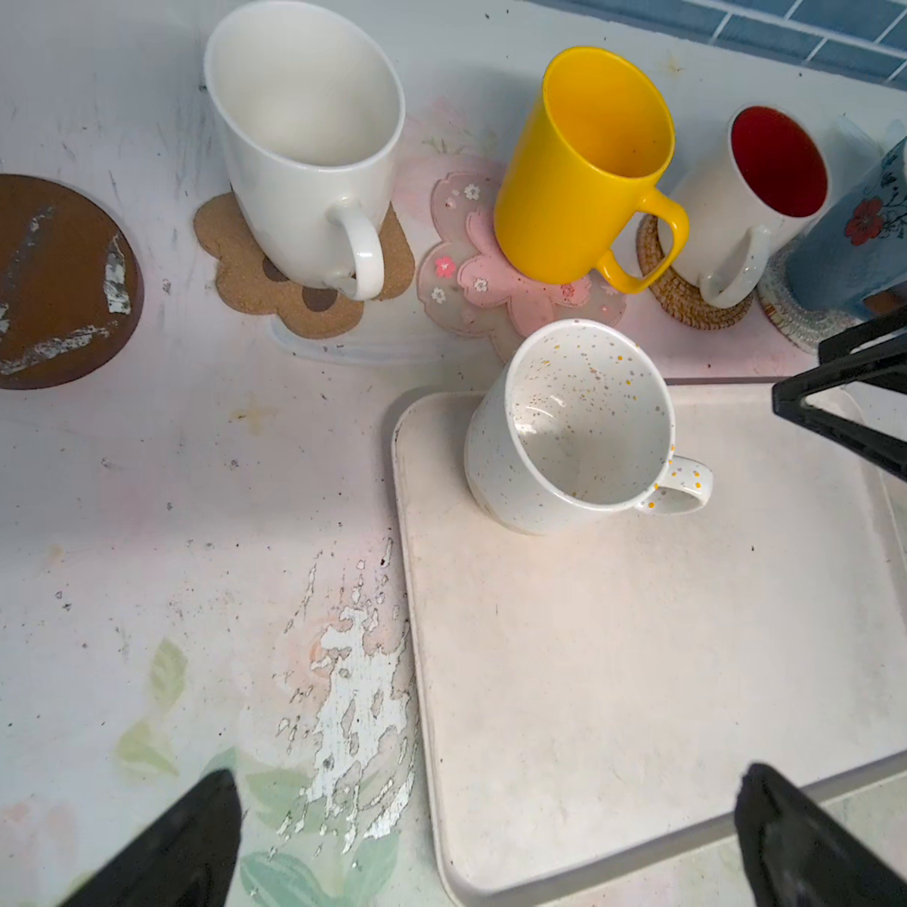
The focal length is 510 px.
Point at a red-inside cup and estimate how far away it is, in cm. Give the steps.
Location: (753, 205)
Opposite edges: (700, 164), (786, 244)
Apparent size = sqrt((786 - 700)**2 + (244 - 164)**2) = 117 px
True size ~ 7.5 cm
Depth = focal length * true size / apparent size = 510 * 7.5 / 117 = 32.7 cm
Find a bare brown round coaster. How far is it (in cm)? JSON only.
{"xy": [7, 279], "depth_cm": 25.5}
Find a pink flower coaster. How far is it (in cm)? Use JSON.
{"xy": [485, 290], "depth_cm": 34.5}
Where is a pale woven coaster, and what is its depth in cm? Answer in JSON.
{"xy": [793, 322], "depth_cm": 42.1}
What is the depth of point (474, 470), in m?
0.282
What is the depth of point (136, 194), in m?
0.291
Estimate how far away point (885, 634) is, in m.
0.383
